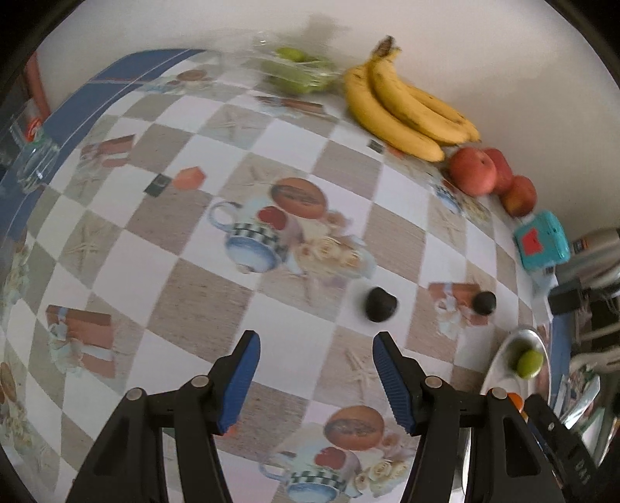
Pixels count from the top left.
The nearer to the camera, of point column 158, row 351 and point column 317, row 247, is point column 158, row 351.
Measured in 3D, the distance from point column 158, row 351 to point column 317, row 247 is 5.9 in.
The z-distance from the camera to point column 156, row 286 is 6.0 in.
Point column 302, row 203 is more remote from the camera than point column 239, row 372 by 4.7 in.
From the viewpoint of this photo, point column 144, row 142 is 7.2 in away.
